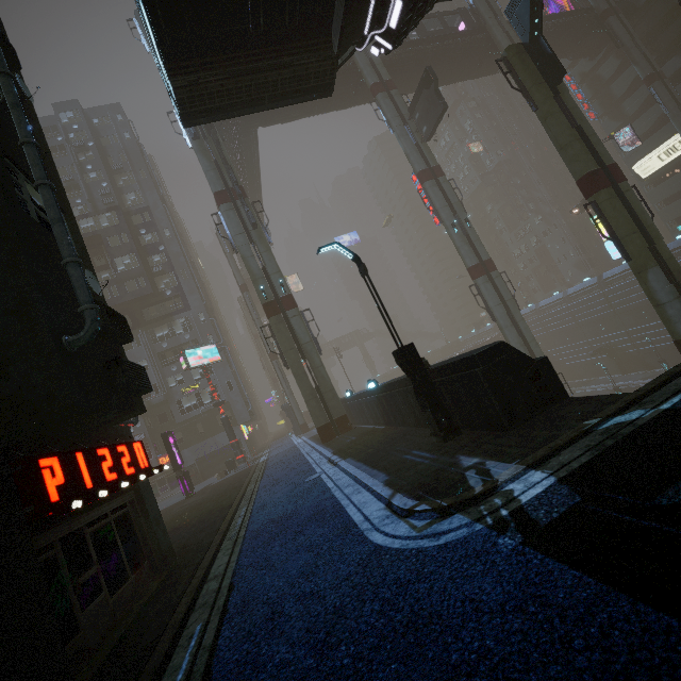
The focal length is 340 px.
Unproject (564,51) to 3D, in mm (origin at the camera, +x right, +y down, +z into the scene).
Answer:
(28163, -36324, 42812)

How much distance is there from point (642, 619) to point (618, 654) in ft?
1.22

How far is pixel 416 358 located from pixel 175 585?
8442 millimetres

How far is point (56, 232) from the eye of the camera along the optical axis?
5859 millimetres

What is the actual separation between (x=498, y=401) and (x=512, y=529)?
4.16 metres

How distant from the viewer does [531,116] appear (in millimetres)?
68750

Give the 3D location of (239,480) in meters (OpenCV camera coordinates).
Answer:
(-6.73, 9.36, 22.78)

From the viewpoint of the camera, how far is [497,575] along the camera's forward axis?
12.4 feet

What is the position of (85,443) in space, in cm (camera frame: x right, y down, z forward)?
(-595, 240, 795)

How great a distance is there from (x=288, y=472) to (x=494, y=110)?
7979cm

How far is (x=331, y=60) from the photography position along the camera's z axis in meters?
12.4

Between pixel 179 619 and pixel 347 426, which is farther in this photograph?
pixel 347 426

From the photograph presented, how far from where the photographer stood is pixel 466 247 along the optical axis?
27078 millimetres

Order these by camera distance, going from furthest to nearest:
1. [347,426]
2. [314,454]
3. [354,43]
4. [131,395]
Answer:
[347,426] → [314,454] → [354,43] → [131,395]

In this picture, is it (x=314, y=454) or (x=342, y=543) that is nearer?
(x=342, y=543)

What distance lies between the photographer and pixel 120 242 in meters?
40.2

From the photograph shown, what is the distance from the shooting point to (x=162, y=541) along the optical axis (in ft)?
31.6

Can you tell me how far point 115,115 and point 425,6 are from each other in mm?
49039

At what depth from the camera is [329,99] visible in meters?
33.9

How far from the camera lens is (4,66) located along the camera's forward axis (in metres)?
6.41

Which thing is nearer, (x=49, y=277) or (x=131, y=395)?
(x=49, y=277)

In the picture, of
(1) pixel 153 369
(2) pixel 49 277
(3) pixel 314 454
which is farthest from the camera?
(1) pixel 153 369

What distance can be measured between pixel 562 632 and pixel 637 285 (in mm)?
53907
